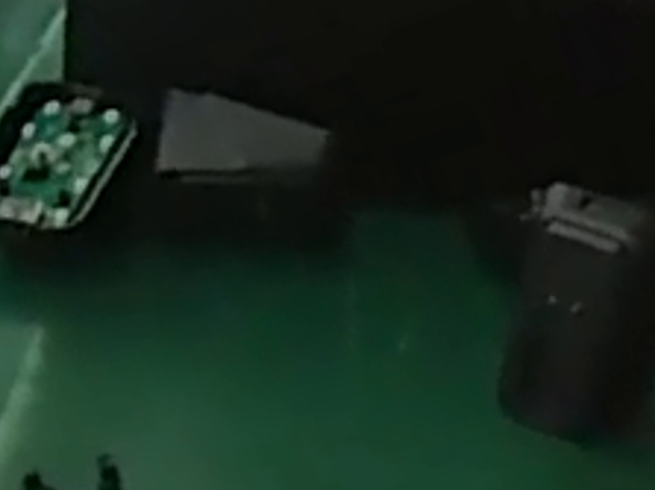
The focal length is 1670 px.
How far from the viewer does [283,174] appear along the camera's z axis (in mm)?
548

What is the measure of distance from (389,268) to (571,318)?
9.1 centimetres

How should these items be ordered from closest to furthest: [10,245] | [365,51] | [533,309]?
[533,309] < [10,245] < [365,51]

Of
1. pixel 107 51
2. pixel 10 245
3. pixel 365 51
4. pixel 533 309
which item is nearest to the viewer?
pixel 533 309

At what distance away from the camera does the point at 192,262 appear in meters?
0.530

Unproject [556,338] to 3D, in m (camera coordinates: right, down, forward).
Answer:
(0.066, 0.027, 0.474)

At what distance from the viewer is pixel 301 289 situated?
1.770 feet

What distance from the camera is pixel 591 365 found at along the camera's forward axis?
0.477 meters

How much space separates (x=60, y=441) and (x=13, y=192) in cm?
9.2

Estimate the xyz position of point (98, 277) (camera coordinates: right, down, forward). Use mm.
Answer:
(-71, 10, 519)

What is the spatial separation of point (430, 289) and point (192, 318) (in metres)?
0.079

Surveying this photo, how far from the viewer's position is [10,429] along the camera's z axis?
0.463m

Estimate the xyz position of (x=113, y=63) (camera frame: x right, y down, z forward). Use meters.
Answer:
(-0.080, -0.068, 0.627)

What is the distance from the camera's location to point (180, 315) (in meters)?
0.521

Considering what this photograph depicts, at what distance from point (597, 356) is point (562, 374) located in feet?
0.037

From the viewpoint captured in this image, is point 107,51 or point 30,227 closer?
point 30,227

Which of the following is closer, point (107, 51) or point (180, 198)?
point (180, 198)

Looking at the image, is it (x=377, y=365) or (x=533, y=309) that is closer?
(x=533, y=309)

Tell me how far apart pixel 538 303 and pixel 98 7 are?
208 millimetres

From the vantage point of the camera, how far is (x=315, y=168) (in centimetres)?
55.2

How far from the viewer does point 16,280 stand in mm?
517

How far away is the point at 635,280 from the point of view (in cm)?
46.9

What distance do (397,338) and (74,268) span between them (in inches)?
4.13
